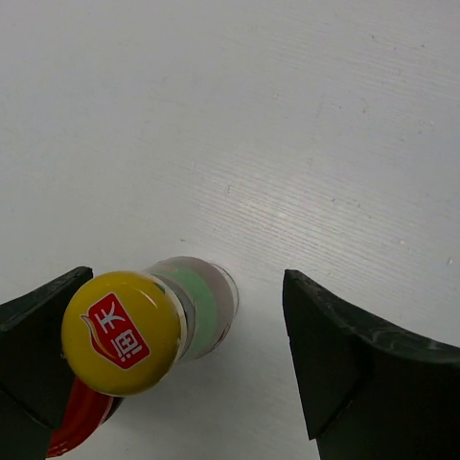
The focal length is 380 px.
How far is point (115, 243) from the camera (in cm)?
29.7
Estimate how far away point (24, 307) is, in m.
0.100
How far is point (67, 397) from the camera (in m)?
0.123
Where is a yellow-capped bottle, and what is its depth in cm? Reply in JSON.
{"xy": [131, 323], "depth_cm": 9.7}
